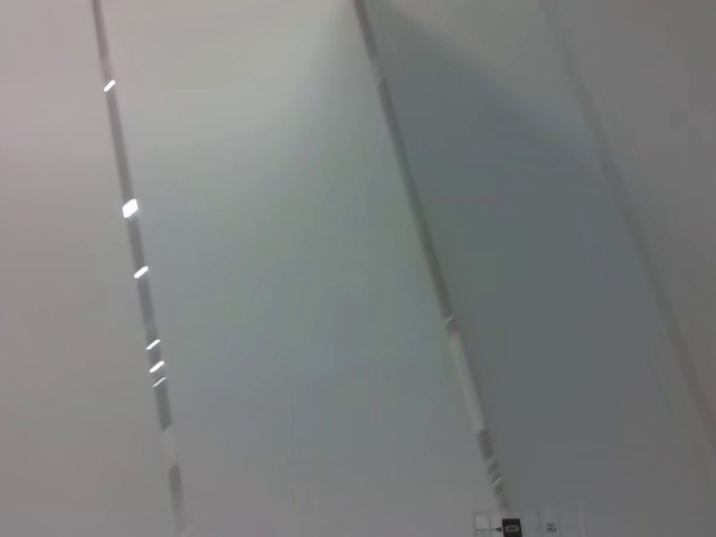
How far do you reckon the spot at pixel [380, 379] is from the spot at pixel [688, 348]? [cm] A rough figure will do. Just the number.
42
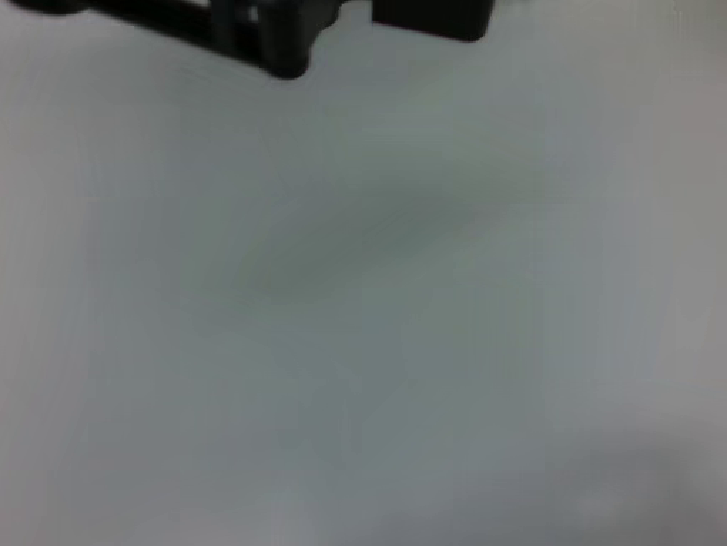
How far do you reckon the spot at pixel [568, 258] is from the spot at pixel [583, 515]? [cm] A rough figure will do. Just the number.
7
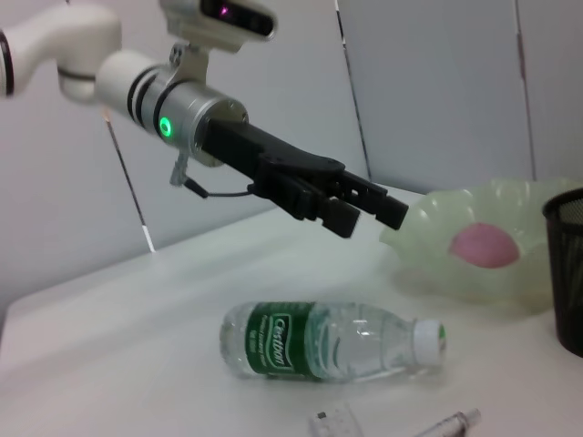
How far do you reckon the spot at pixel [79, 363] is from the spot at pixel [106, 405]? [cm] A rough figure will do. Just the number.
11
